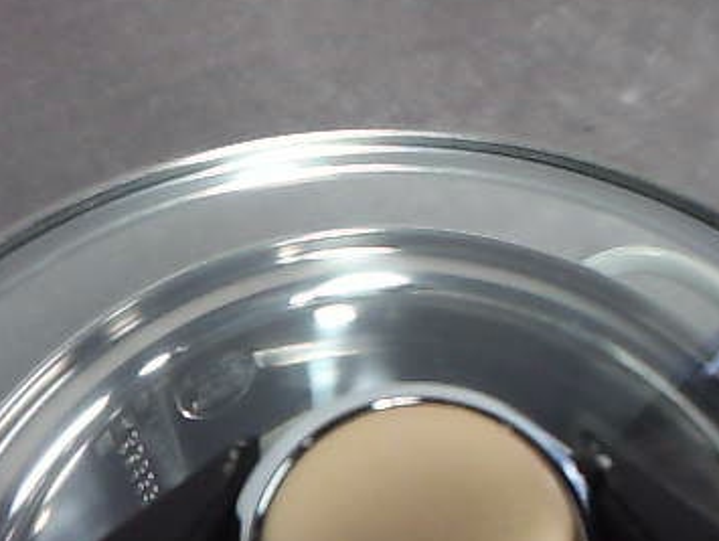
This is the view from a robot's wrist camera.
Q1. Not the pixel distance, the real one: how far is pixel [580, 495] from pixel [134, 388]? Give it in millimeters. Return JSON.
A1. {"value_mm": 98}

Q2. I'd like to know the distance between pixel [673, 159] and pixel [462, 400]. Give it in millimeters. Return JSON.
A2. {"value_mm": 431}

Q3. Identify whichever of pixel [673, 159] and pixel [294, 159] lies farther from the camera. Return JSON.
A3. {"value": "pixel [673, 159]"}

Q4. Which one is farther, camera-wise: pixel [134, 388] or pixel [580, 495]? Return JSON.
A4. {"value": "pixel [134, 388]"}

